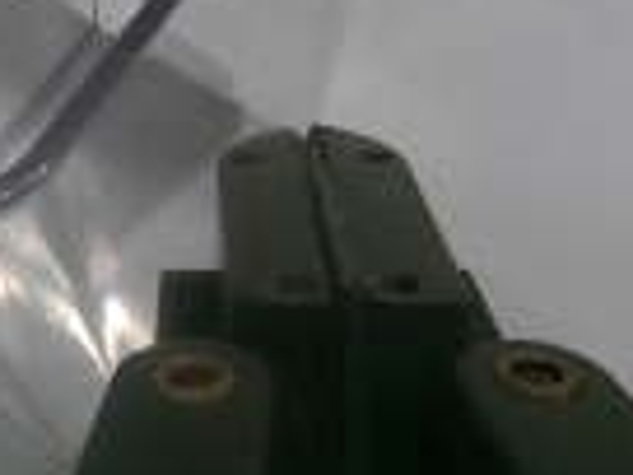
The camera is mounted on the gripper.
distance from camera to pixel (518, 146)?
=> approx. 6.4 in
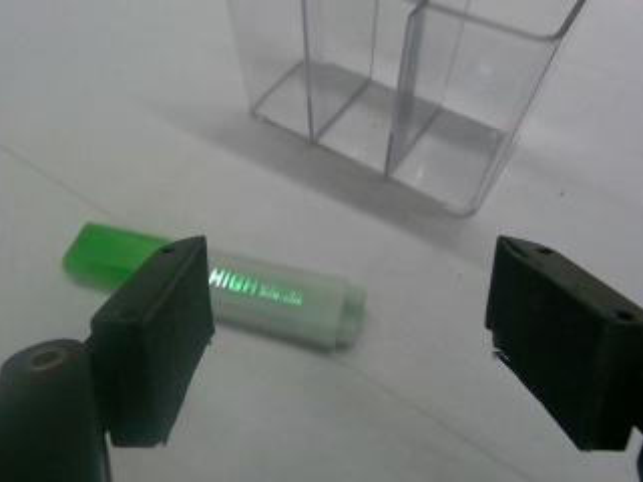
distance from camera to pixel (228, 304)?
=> approx. 6.4 in
